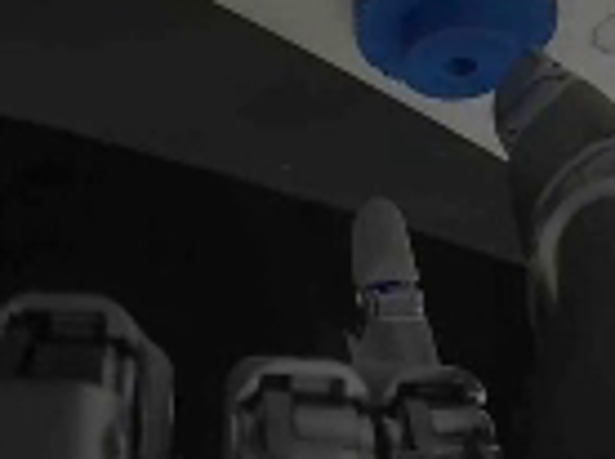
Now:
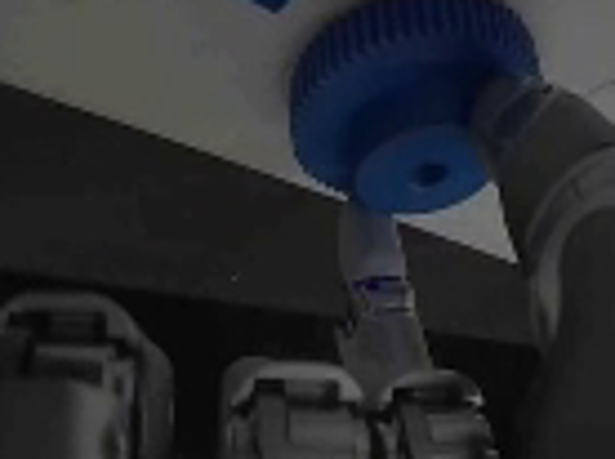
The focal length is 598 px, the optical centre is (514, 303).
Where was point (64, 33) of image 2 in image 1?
out of view
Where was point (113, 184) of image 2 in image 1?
[198, 66]
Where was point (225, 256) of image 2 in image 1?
[282, 143]
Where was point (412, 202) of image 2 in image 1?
[441, 89]
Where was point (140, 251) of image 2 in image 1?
[209, 132]
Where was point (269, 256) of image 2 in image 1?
[320, 147]
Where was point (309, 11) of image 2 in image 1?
out of view
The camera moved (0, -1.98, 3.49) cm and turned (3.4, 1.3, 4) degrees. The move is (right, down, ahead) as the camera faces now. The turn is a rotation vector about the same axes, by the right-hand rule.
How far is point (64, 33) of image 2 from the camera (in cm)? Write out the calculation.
Same point in image 1: out of view, so can't triangulate
Estimated depth: about 9.6 cm
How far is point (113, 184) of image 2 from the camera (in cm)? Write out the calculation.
Same point in image 1: (198, 66)
Lens distortion: too large to triangulate
Estimated depth: about 15.5 cm
